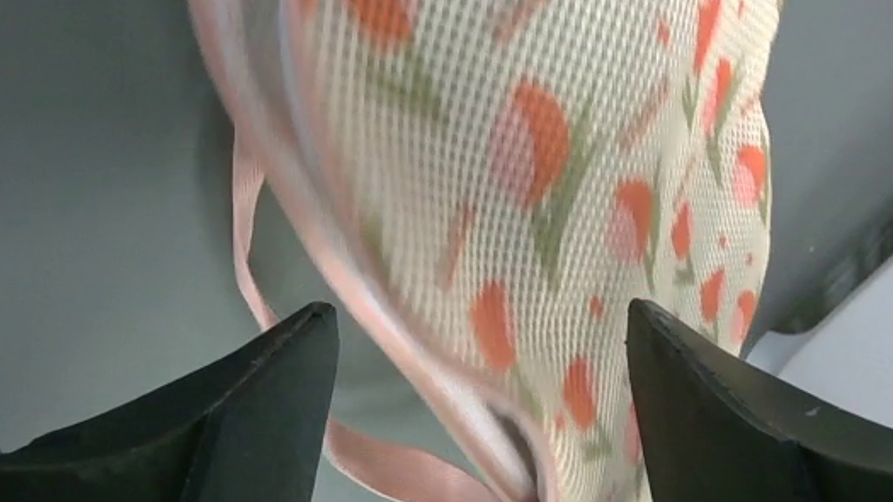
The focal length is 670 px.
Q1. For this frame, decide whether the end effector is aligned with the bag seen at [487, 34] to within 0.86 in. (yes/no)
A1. no

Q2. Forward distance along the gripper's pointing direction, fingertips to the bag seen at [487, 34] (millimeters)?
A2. 37 mm

